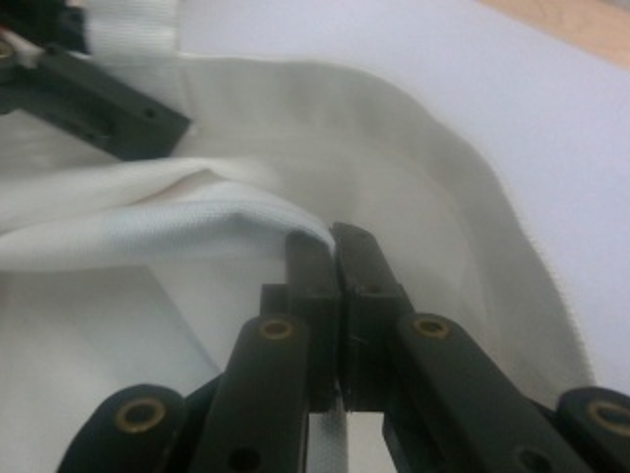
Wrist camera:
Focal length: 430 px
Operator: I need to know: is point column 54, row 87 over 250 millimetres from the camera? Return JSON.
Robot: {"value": false}
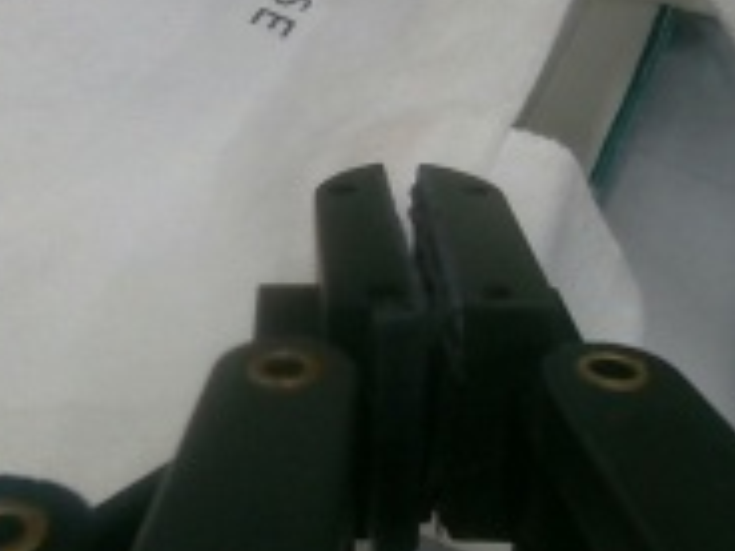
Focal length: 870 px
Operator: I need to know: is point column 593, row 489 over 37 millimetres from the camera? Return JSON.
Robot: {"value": true}
